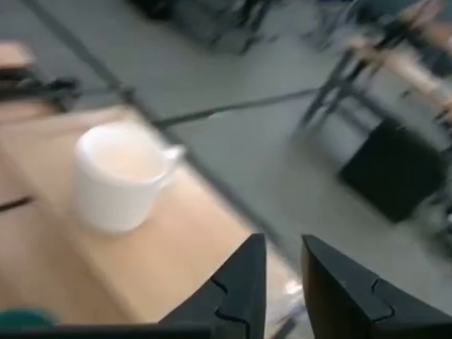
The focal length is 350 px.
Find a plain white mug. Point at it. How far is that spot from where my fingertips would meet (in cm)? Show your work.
Where the fingertips would meet: pixel (291, 247), depth ≈ 10.9 cm
Plain white mug: pixel (126, 164), depth ≈ 34.5 cm
Ahead = object depth − fingertip depth = 34.5 − 10.9 = 23.6 cm
Right of the fingertips ≈ -14.1 cm
Down from the fingertips ≈ -4.2 cm
Total distance = √(ahead² + right² + down²) = √(23.6² + (-14.1)² + (-4.2)²) = 27.8 cm
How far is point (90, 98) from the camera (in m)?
2.06
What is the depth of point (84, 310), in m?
0.45
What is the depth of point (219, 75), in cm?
307.2
